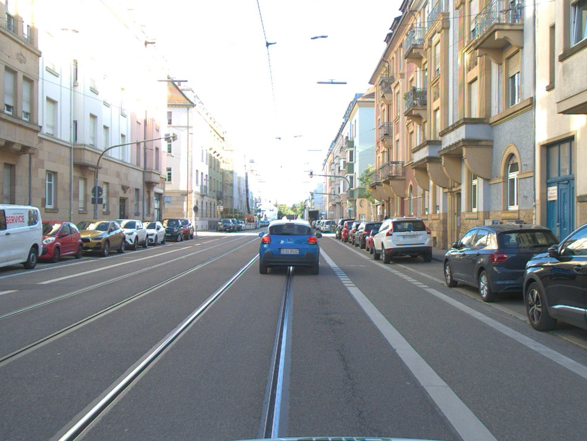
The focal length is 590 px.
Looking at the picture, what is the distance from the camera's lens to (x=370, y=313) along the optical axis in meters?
9.86

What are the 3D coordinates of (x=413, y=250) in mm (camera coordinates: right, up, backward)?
(4422, -1055, -21732)

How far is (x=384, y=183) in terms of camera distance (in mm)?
44374

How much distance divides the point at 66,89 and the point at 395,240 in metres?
20.5

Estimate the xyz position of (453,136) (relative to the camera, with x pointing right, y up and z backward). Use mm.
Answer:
(6636, 3329, -24349)

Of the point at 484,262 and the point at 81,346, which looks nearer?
the point at 81,346

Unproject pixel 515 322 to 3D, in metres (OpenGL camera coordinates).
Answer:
(3.49, -1.53, -9.20)

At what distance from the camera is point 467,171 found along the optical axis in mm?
25239

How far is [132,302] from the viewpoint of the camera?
11153mm

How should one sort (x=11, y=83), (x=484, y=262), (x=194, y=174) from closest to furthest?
(x=484, y=262), (x=11, y=83), (x=194, y=174)

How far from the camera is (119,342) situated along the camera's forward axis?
295 inches

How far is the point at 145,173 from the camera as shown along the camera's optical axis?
4868 cm

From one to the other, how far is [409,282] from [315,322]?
21.7 ft

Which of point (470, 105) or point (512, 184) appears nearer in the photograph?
point (512, 184)

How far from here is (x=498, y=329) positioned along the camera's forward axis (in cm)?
858

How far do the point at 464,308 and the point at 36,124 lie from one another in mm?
22530

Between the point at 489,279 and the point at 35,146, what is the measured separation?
72.6 feet

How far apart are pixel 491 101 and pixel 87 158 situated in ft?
73.5

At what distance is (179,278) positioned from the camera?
1552 cm

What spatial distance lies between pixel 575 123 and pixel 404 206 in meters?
25.4

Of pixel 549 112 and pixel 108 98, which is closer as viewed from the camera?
pixel 549 112

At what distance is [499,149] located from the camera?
2192cm

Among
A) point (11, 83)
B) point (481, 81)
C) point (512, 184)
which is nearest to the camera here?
point (512, 184)
